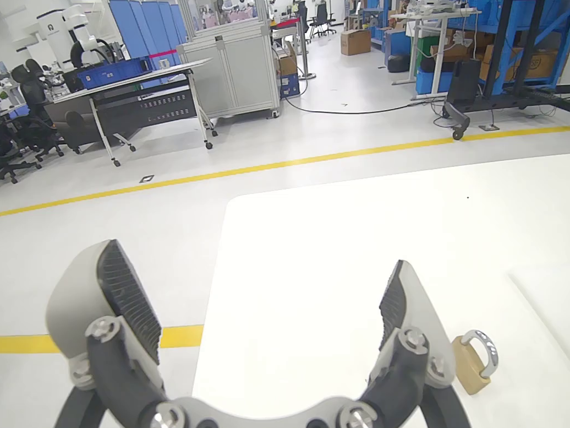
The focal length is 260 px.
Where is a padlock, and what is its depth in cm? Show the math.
Pixel: (470, 371)
Endpoints: (472, 329), (480, 390)
Apparent span = sqrt((480 - 472)**2 + (390 - 329)**2) = 62 px
Actual span ~ 5.4 cm
Distance from the camera = focal length * actual span / apparent span = 260 * 5.4 / 62 = 22.6 cm
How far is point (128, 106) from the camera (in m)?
2.584
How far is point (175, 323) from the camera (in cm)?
119.9
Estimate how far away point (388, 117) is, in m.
2.422
